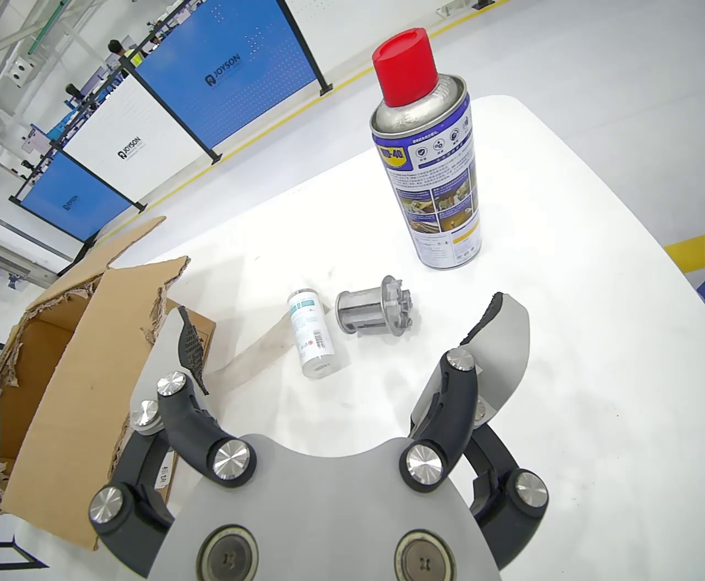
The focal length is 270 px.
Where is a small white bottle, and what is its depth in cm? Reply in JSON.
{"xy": [310, 332], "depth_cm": 27.6}
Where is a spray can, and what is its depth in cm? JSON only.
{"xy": [435, 181], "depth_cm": 18.2}
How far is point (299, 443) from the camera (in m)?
0.26
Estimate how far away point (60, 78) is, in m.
3.02
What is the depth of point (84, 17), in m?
2.58
